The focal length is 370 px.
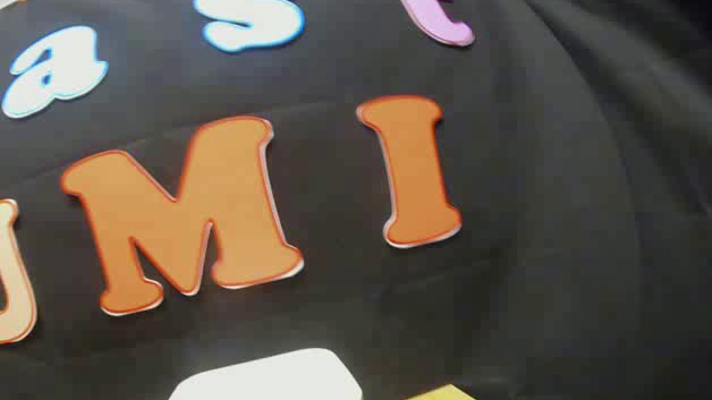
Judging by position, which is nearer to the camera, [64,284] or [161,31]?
[64,284]

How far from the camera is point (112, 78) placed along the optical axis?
499mm

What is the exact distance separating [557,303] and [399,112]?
20.27 inches

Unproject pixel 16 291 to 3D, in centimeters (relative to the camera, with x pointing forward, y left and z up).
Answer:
(40.5, 58.1, -14.5)

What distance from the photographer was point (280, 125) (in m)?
0.572

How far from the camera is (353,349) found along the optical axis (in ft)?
1.947

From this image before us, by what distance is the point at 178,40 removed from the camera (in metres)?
0.537

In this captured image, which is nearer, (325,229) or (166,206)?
(166,206)

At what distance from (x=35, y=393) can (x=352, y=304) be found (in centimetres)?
65.6

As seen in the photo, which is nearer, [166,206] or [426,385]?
[166,206]

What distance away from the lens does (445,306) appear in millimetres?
653

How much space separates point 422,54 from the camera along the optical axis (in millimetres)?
673

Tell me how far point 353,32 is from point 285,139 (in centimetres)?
29.5

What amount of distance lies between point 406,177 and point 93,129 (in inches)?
21.11

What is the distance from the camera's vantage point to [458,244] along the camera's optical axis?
661mm

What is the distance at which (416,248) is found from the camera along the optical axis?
24.97 inches

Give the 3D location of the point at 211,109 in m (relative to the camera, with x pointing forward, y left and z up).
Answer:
(0.542, 0.219, 0.177)

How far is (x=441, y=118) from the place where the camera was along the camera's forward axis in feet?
2.178

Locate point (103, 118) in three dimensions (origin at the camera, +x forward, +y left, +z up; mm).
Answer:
(489, 395, 183)

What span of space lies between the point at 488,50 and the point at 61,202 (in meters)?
0.910

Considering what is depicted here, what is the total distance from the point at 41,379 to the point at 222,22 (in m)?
0.836
